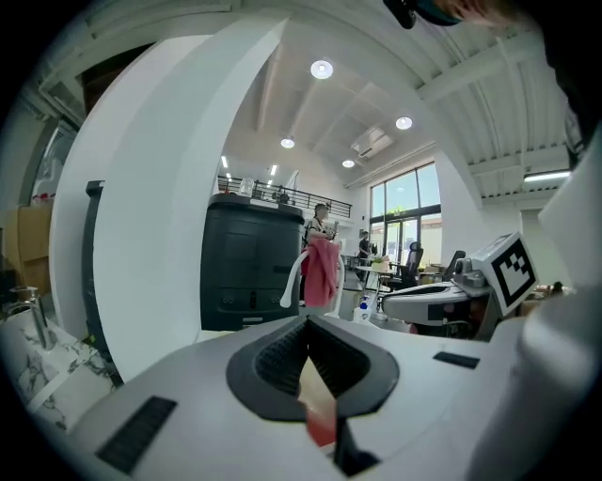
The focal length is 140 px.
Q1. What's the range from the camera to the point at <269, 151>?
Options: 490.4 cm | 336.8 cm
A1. 490.4 cm

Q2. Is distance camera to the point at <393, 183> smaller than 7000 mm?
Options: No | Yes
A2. Yes

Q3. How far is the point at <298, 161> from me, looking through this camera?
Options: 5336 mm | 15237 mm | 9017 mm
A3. 5336 mm

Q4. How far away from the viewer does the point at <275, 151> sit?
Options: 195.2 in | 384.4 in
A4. 195.2 in

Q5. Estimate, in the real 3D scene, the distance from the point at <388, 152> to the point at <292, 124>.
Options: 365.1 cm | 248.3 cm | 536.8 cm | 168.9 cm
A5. 365.1 cm

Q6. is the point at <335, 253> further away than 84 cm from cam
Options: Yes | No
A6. No

